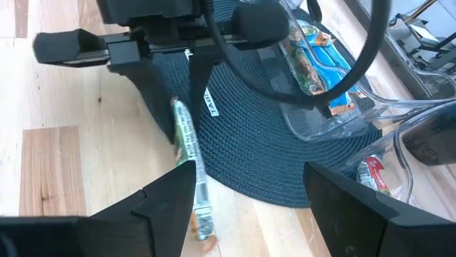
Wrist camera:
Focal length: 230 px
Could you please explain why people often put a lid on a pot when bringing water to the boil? A lid traps heat and steam, so the water boils sooner and less energy is used.
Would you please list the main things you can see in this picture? Robot grippers, slim packet, dark mat, clear containers, colourful packets, wooden surface, black cable
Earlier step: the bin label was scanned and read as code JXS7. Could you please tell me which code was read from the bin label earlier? JXS7
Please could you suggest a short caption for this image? Black grippers working above a table
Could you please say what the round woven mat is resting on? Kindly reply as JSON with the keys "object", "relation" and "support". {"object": "round woven mat", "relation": "on", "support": "wooden surface"}
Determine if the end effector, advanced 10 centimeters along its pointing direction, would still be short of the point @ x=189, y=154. No.
